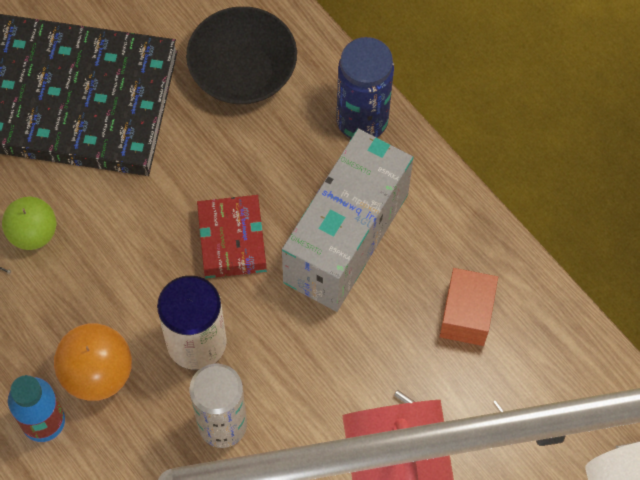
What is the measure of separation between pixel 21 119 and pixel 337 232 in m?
0.409

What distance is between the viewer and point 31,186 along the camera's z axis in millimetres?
1747

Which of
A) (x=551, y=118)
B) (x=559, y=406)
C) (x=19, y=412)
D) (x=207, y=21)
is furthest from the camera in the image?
(x=551, y=118)

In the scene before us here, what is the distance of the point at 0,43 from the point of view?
1790 mm

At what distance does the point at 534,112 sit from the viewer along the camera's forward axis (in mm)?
2521

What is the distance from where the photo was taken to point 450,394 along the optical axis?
1.653 m

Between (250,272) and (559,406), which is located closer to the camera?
(559,406)

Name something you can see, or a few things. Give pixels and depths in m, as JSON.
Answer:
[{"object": "box", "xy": [346, 220], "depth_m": 1.622}]

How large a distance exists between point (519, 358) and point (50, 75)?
63.4cm

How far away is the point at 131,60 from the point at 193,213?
20.2 centimetres

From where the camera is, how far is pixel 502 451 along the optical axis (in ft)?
5.341

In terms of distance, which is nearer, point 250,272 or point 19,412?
point 19,412

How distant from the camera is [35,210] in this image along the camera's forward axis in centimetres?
167.6

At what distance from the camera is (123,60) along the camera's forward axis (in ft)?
5.846

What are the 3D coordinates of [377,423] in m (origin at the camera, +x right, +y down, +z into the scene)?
(0.046, 0.145, 1.200)

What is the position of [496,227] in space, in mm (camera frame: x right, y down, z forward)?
(202, -14, 1731)

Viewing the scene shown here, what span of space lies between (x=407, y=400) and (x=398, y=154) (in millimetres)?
268

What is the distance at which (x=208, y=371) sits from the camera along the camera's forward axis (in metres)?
1.520
